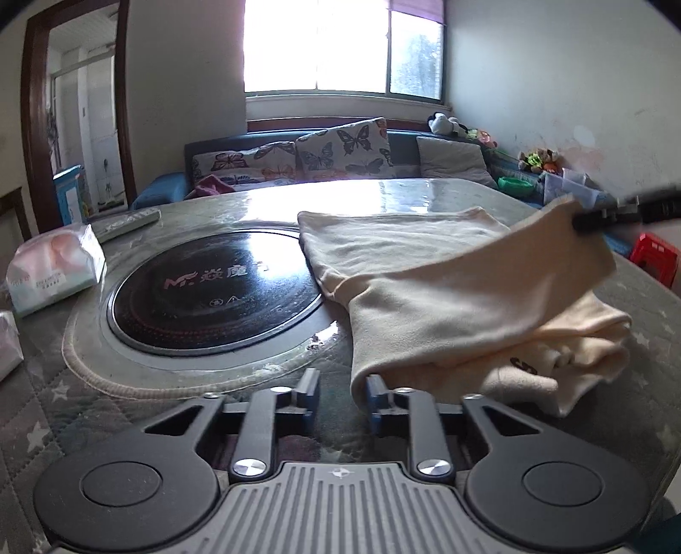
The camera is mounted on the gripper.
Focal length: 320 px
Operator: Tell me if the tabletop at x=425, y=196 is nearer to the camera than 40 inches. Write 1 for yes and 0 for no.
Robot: 1
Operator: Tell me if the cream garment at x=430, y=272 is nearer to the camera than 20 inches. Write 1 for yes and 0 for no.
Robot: 1
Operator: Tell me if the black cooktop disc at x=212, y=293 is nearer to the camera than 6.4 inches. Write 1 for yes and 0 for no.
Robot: 0
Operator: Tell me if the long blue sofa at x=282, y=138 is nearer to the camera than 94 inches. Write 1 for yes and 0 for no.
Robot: 1
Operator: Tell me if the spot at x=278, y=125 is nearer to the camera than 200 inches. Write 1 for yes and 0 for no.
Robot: 1
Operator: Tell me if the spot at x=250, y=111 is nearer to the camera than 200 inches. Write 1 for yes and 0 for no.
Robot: 1
